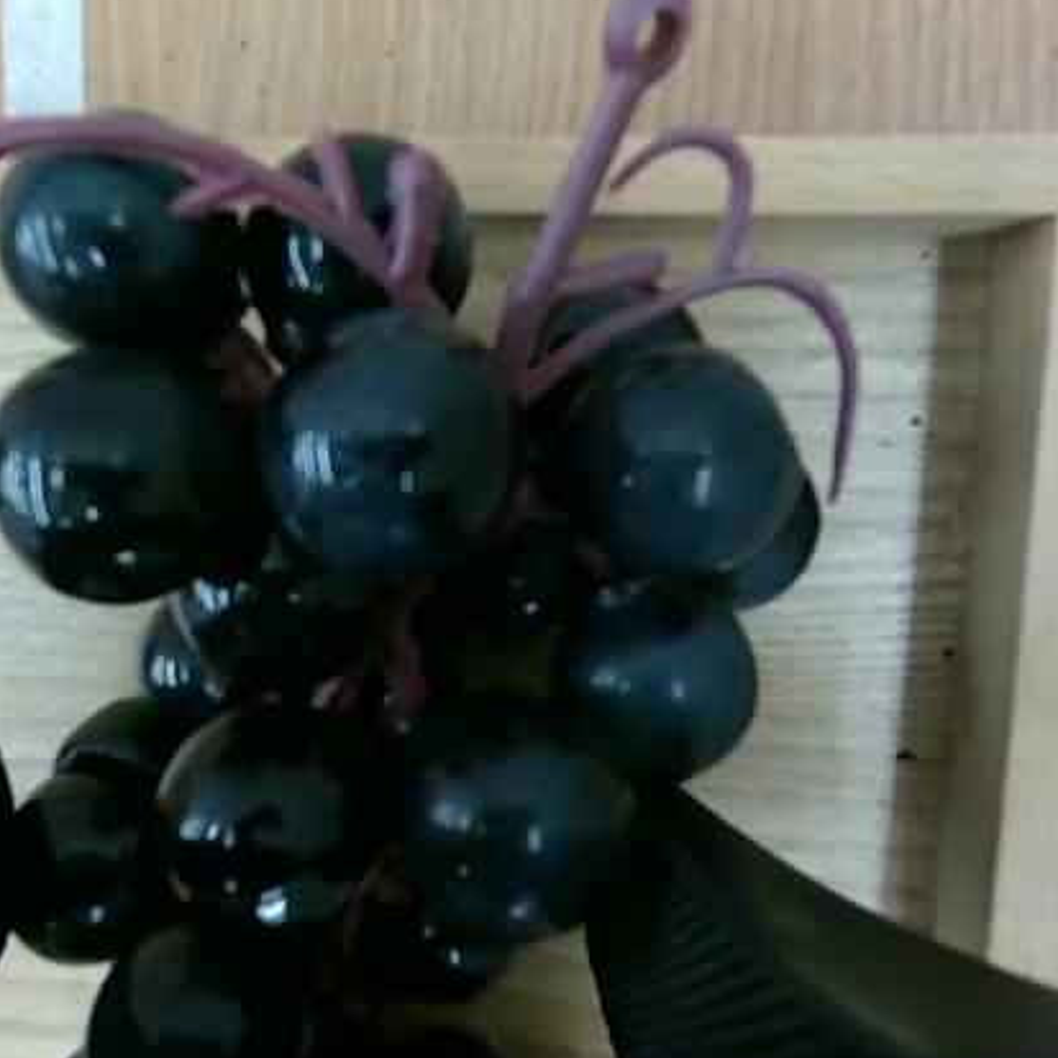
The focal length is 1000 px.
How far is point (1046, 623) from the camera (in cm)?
10.4
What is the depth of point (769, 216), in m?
0.104
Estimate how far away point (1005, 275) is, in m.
0.108
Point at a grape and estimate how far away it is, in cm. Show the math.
Pixel: (380, 541)
Edge pixels: (357, 319), (421, 577)
Apparent size = sqrt((421 - 357)^2 + (577 - 319)^2) = 266 px
Real size: about 2.0 cm
Distance = focal length * real size / apparent size = 1000 * 2.0 / 266 = 7.5 cm
